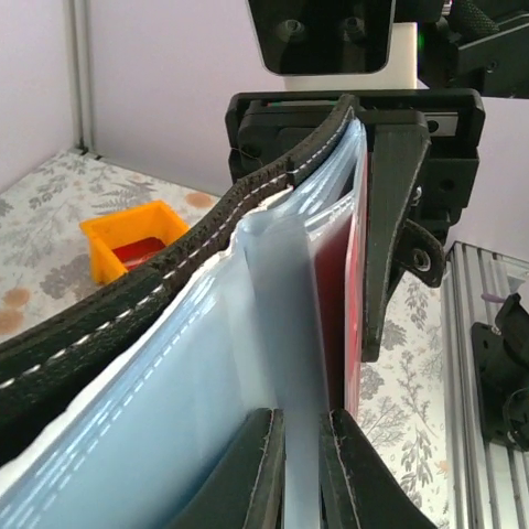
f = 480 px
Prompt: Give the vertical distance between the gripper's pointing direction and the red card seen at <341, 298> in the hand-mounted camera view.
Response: up 18 millimeters

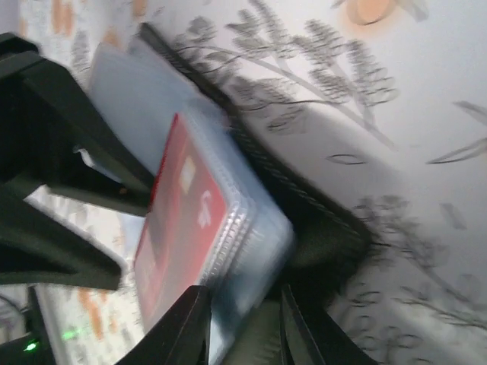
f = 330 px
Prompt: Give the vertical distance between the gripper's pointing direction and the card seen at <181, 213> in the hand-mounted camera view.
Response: up 16 millimeters

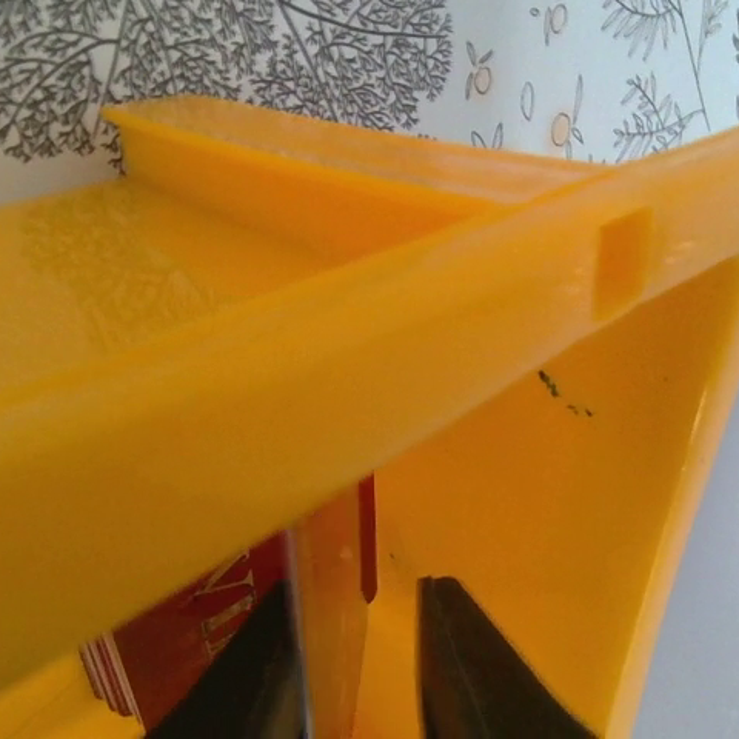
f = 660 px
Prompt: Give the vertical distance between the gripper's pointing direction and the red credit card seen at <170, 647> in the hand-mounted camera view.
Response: down 14 millimeters

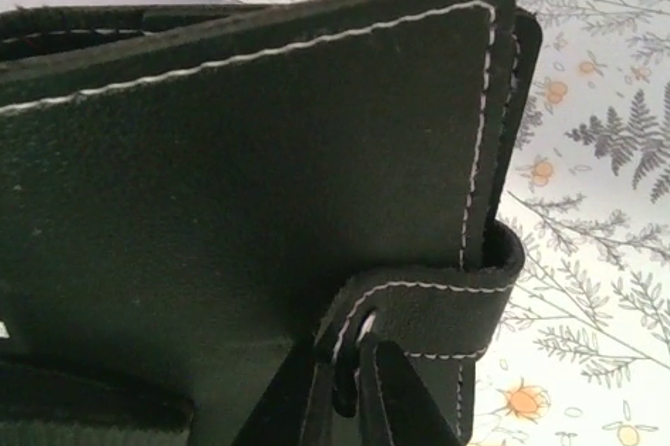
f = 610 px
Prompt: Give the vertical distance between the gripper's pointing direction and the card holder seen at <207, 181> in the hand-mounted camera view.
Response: up 39 millimeters

